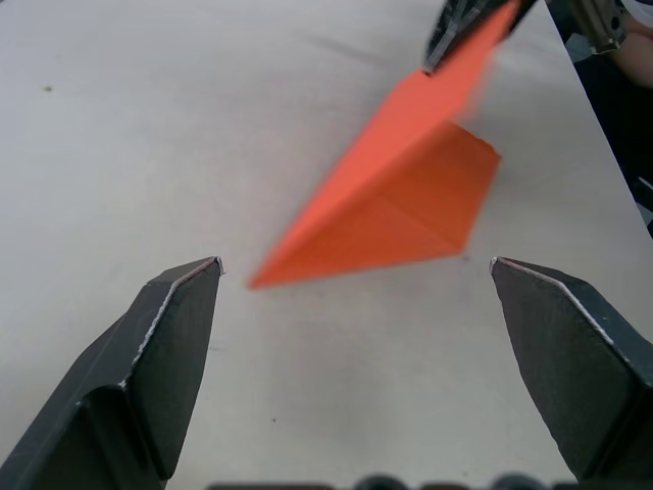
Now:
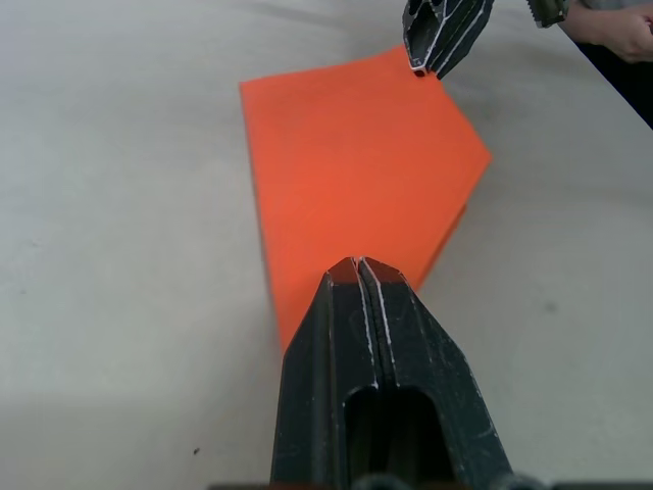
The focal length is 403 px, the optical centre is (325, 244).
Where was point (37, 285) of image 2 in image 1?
[162, 180]
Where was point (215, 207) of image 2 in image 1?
[263, 159]
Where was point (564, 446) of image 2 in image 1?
[433, 325]
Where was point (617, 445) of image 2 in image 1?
[467, 334]
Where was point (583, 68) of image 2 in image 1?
[571, 110]
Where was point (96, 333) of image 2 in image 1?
[188, 208]
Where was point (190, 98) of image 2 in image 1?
[262, 91]
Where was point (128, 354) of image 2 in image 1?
[202, 221]
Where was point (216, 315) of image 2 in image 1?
[251, 214]
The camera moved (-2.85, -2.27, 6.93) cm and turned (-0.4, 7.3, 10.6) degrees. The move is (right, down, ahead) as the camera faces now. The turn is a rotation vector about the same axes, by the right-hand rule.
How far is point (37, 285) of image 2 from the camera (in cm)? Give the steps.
Same point in image 1: (162, 180)
Lens distortion: small
Corrected for the turn = (162, 180) rotated by (0.4, -7.3, -10.6) degrees = (89, 211)
Shift in y = 211 - 285 = -74 px
Pixels from centre = 211 - 244 = -33 px
Depth = (focal length * move down - pixels from centre * move ahead) / shift = (403 * (-2.27) - (-33) * 6.93) / (-74) = (-914.81 - (-228.69)) / (-74) = -686.12 / (-74) = 9.3 cm
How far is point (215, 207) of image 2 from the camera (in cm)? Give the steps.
Same point in image 1: (263, 159)
Lens distortion: small
Corrected for the turn = (263, 159) rotated by (0.4, -7.3, -10.6) degrees = (194, 172)
Shift in y = 172 - 207 = -35 px
Pixels from centre = 172 - 244 = -72 px
Depth = (focal length * move down - pixels from centre * move ahead) / shift = (403 * (-2.27) - (-72) * 6.93) / (-35) = (-914.81 - (-498.96)) / (-35) = -415.85 / (-35) = 11.9 cm
